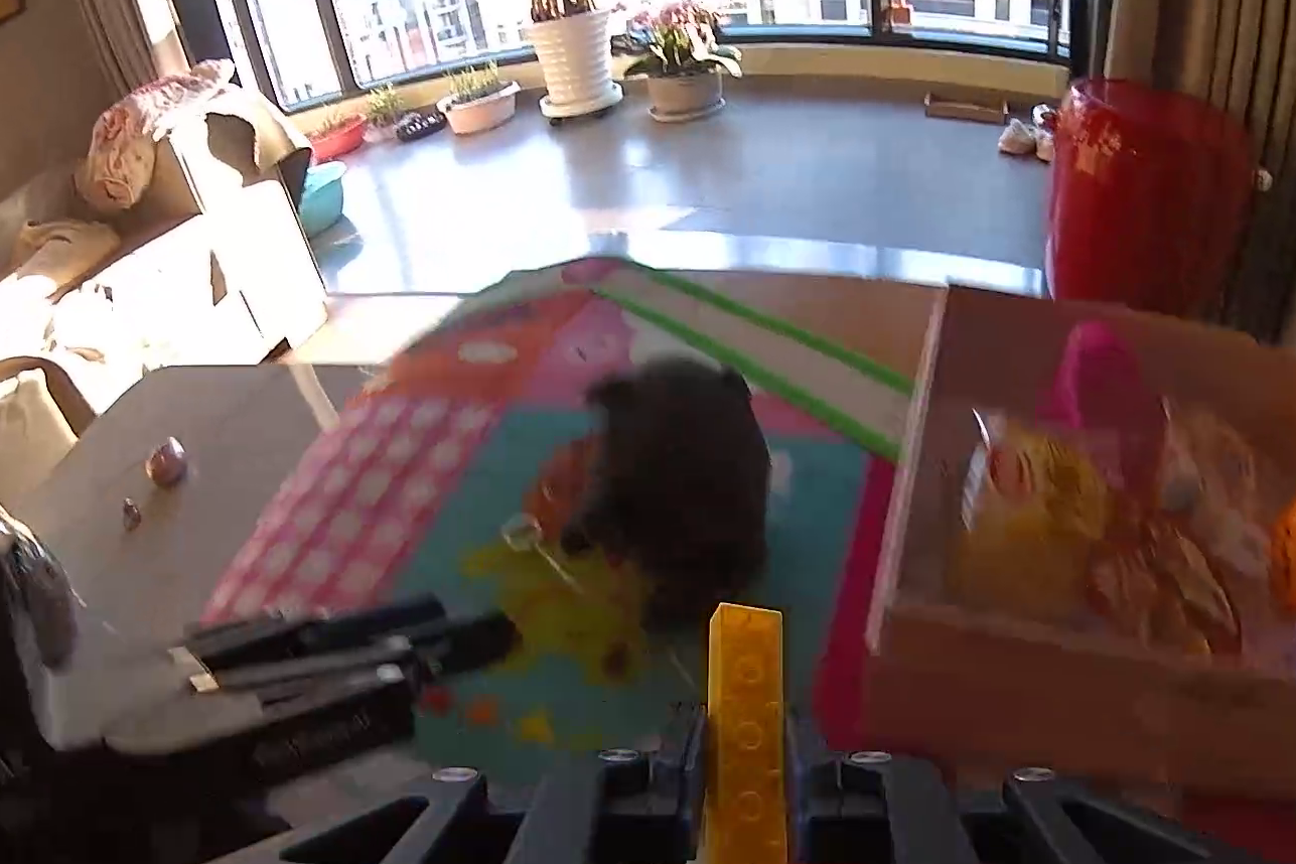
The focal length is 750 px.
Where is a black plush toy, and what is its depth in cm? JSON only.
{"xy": [678, 484], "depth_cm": 25.9}
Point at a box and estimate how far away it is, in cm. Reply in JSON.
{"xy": [985, 693], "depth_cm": 20.0}
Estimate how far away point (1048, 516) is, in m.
0.22
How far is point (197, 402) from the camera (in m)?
0.69
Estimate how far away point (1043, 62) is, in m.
2.03
